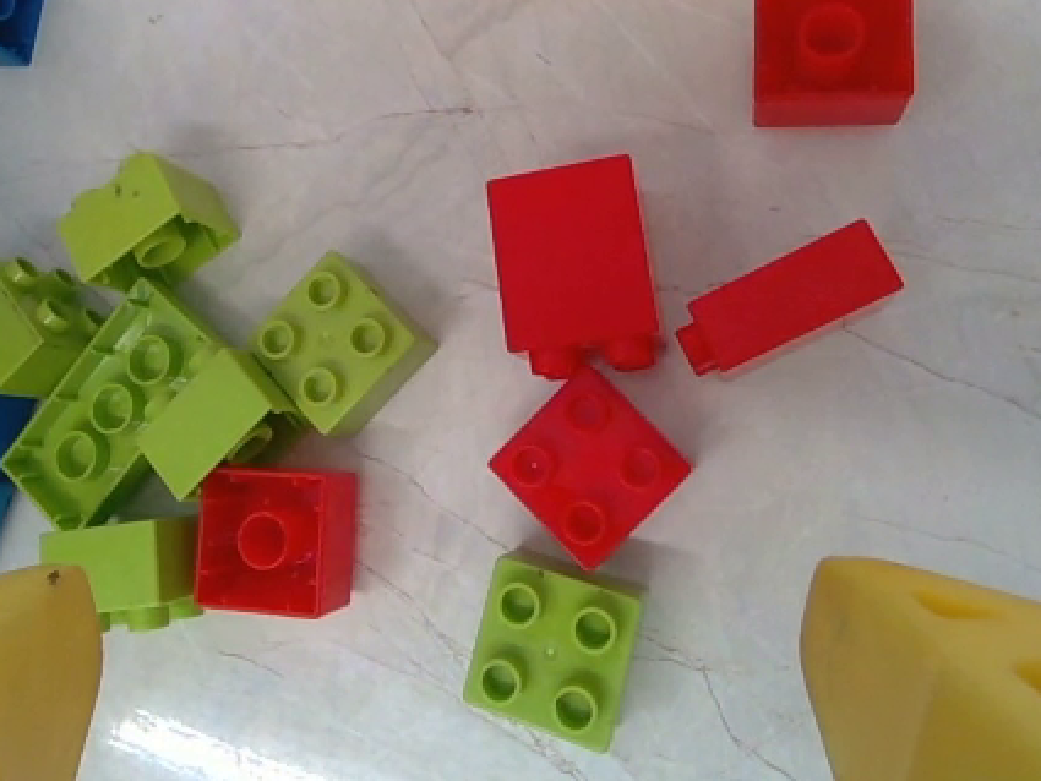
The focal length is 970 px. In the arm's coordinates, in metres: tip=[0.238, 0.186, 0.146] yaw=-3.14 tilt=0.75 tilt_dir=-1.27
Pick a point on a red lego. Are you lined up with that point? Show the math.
Red lego: at (576, 285)
Going straight down, the gripper lands at: (596, 548)
Error right in the picture ~ 0.001 m
Error up in the picture ~ 0.054 m
Picture right, in the arm's axes = (cos(yaw), sin(yaw)) = (cos(-3.14), sin(-3.14)) = (-1.000, -0.002)
Picture up, in the arm's axes = (-sin(yaw), cos(yaw)) = (0.002, -1.000)
Move = error right * picture right + error up * picture up = 0.001 * (-1.000, -0.002) + 0.054 * (0.002, -1.000) = (-0.001, -0.054) m
Goal = tip + move = (0.238, 0.186) + (-0.001, -0.054) = (0.237, 0.132) m
Distance to move = sqrt((-0.001)**2 + (-0.054)**2) = 0.054 m
Lined up (within 0.02 m)? 0.054 >= 0.02, so no
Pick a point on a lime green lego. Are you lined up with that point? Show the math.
Lime green lego: at (554, 640)
Going straight down, the gripper lands at: (596, 548)
Error right in the picture ~ -0.009 m
Error up in the picture ~ -0.018 m
Picture right, in the arm's axes = (cos(yaw), sin(yaw)) = (cos(-3.14), sin(-3.14)) = (-1.000, -0.002)
Picture up, in the arm's axes = (-sin(yaw), cos(yaw)) = (0.002, -1.000)
Move = error right * picture right + error up * picture up = -0.009 * (-1.000, -0.002) + (-0.018) * (0.002, -1.000) = (0.009, 0.018) m
Goal = tip + move = (0.238, 0.186) + (0.009, 0.018) = (0.247, 0.204) m
Distance to move = sqrt(0.009**2 + 0.018**2) = 0.02012 m
Lined up (within 0.02 m)? 0.02012 >= 0.02, so no
